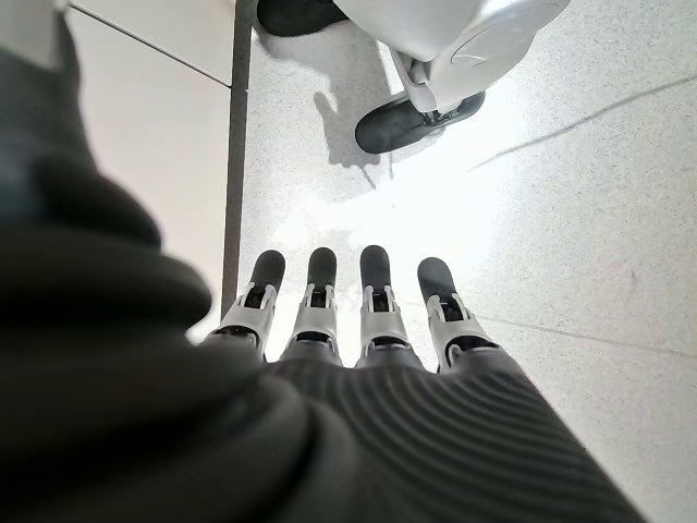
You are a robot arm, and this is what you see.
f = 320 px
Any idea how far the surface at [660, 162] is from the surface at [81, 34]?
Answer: 65.0 centimetres
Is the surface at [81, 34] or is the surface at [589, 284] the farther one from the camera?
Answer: the surface at [589, 284]
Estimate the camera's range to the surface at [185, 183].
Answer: 37.8 centimetres
